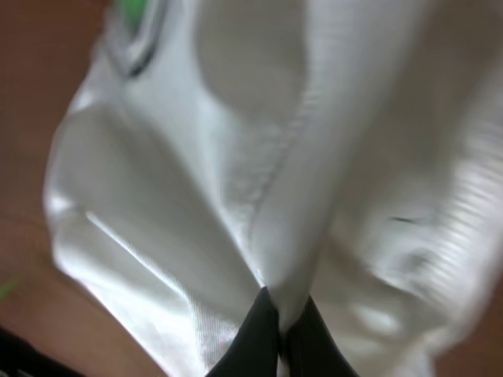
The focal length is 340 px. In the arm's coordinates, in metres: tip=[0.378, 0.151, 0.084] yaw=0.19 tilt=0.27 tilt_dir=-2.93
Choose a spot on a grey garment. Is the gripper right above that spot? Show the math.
Grey garment: at (334, 151)
Spot straight below the gripper: (330, 189)
Error right in the image ≈ 0.001 m
Error up in the image ≈ 0.019 m
Image right, in the arm's axes = (cos(yaw), sin(yaw)) = (cos(0.19), sin(0.19)) = (0.982, 0.189)
Image up, in the arm's axes = (-sin(yaw), cos(yaw)) = (-0.189, 0.982)
Move = error right × image right + error up × image up = 0.001 × (0.982, 0.189) + 0.019 × (-0.189, 0.982) = (-0.003, 0.019) m
New position = tip + move = (0.378, 0.151) + (-0.003, 0.019) = (0.375, 0.170) m
Distance to move = √((-0.003)² + 0.019²) = 0.019 m
Lined up (within 0.02 m)? 0.019 < 0.02, so yes
